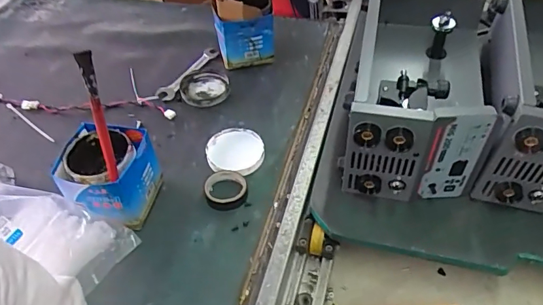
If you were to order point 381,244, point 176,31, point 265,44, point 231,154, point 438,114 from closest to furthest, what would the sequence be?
point 438,114 < point 381,244 < point 231,154 < point 265,44 < point 176,31

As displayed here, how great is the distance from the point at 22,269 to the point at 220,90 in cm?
45.4

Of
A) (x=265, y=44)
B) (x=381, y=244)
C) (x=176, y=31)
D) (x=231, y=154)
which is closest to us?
(x=381, y=244)

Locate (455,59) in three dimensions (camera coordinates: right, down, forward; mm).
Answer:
(265, -135, 646)

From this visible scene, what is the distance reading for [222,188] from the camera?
25.09 inches

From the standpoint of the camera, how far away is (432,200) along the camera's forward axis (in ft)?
1.968

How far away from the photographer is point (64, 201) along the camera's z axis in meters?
0.582

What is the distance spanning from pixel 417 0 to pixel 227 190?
15.59 inches

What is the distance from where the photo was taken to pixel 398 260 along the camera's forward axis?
2.064ft

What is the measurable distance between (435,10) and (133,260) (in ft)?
1.828

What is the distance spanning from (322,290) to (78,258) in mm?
311

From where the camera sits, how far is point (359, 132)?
0.517 meters

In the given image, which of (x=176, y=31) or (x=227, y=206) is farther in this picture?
(x=176, y=31)

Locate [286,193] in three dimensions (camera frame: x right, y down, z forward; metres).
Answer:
(0.021, 0.058, 0.635)

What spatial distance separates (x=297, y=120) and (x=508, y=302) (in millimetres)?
388

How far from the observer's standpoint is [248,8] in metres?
0.723

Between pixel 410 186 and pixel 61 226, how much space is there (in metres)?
0.449

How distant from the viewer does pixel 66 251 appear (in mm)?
550

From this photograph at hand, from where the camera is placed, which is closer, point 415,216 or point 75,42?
point 415,216

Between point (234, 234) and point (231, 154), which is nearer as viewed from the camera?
point (234, 234)

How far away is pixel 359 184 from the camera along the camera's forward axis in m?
0.593

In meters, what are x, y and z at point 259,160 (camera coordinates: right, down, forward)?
(-0.017, 0.011, 0.646)

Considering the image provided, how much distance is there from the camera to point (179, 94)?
75.8 cm
